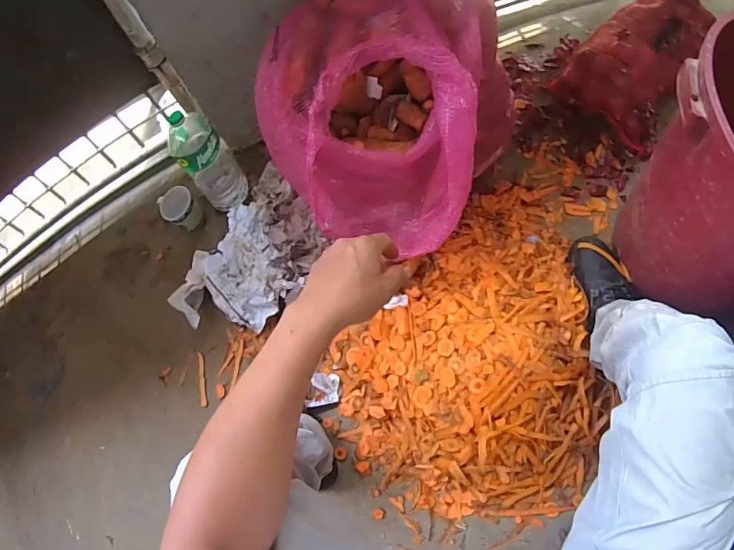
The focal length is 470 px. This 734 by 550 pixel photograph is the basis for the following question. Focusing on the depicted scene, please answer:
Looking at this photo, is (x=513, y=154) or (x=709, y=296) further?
(x=513, y=154)

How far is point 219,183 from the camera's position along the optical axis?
1.07 metres

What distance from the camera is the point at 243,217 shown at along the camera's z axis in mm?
920

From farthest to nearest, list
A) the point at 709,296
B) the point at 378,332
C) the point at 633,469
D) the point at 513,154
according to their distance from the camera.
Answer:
the point at 513,154 > the point at 378,332 > the point at 709,296 > the point at 633,469

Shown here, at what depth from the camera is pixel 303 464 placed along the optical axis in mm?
574

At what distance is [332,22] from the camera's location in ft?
2.30

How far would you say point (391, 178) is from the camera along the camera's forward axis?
2.365 ft

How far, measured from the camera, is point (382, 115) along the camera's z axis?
0.75 meters

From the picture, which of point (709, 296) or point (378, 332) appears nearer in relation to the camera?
point (709, 296)

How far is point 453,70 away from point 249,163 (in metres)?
0.67

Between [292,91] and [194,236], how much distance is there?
51.8cm

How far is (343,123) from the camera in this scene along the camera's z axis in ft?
2.41

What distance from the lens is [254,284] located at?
91.7 cm

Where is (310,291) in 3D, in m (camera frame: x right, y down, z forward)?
(-0.053, 0.016, 0.441)

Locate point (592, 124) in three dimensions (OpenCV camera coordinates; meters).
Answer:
(0.514, -0.356, 0.969)

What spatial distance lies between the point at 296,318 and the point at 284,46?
0.50 metres

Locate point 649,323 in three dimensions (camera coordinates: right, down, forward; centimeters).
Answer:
(28.5, 5.3, 41.9)

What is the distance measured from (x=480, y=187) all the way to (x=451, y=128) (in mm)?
375

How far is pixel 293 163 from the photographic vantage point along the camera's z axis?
73.9 centimetres

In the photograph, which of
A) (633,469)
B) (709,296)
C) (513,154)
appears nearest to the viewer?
(633,469)

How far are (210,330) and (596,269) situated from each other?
0.81 meters

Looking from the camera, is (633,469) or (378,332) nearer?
(633,469)

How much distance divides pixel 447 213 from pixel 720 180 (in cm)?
40.9
